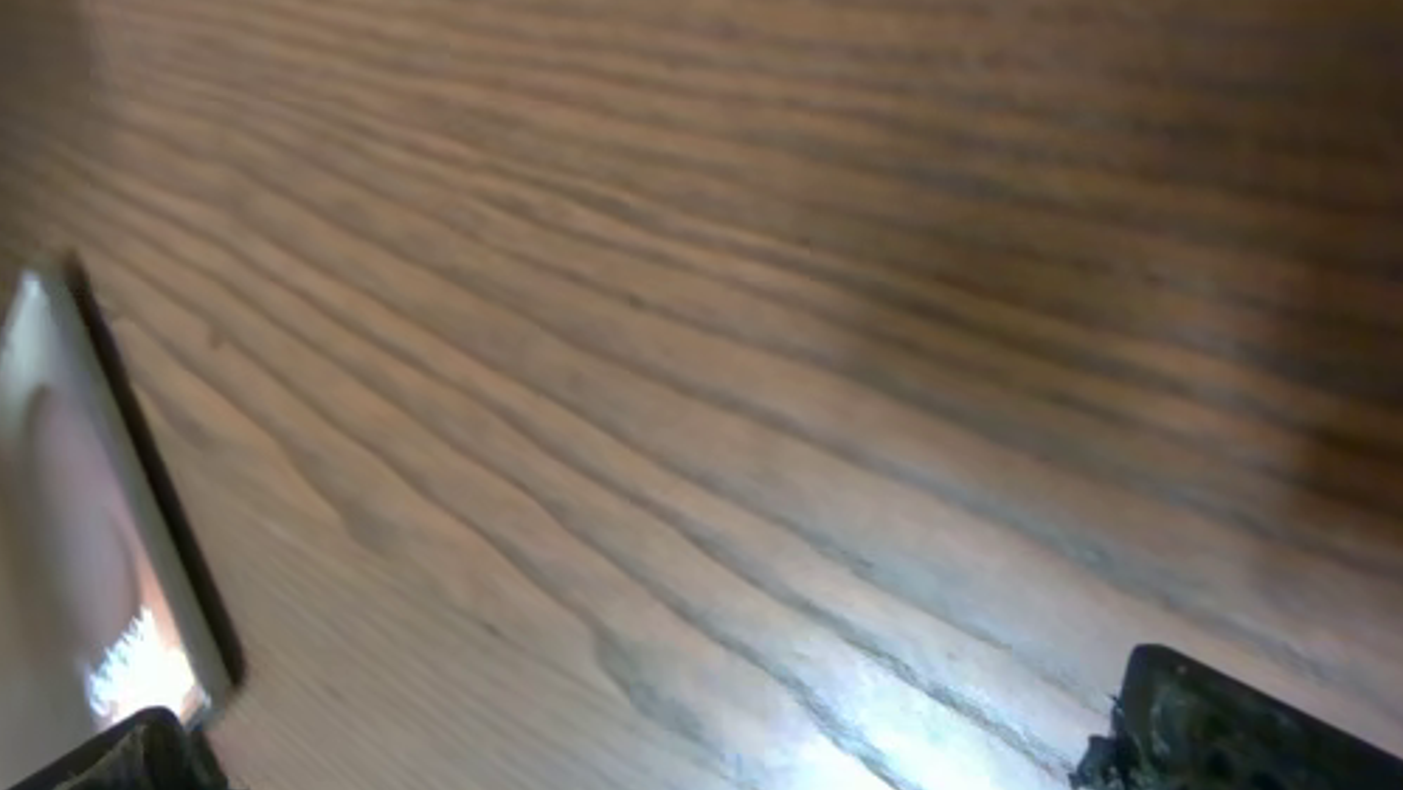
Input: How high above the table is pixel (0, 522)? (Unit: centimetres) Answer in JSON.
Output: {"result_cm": 0.0}
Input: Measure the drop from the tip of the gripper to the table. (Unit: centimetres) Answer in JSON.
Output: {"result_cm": 6.7}
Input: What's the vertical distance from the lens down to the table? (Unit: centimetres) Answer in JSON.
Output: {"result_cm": 14.2}
